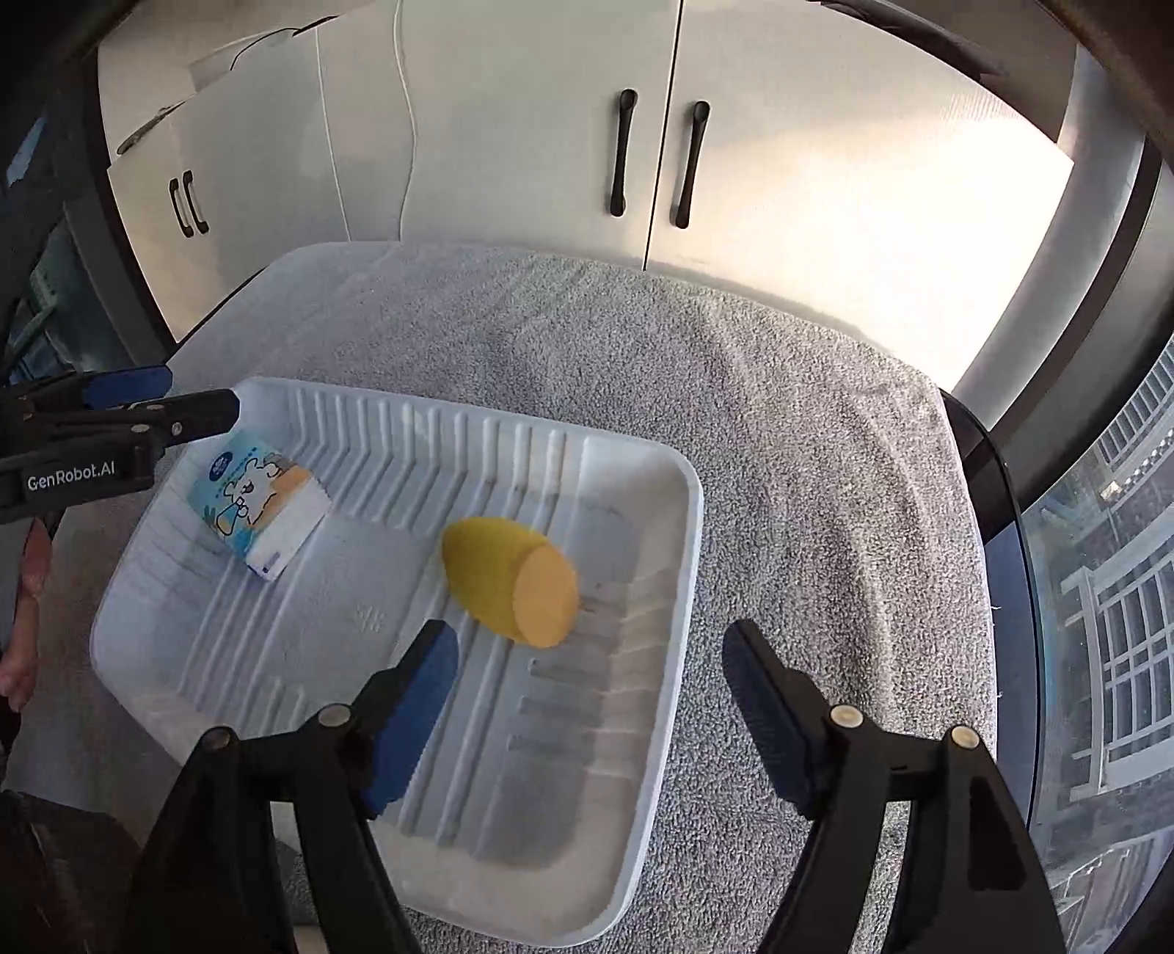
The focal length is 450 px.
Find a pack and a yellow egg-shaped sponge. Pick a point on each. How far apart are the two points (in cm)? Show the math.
Pack: at (254, 507), depth ≈ 16.2 cm
Yellow egg-shaped sponge: at (507, 580), depth ≈ 14.4 cm
Gap across the image ≈ 12.6 cm
Depth gap = 16.2 - 14.4 = 1.8 cm
Straight-line distance = √(gap across the image² + depth gap²) = √(12.6² + 1.8²) = 12.7 cm
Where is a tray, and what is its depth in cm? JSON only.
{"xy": [683, 529], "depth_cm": 16.7}
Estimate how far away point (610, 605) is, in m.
0.178
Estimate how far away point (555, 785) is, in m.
0.140
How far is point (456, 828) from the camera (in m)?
0.128
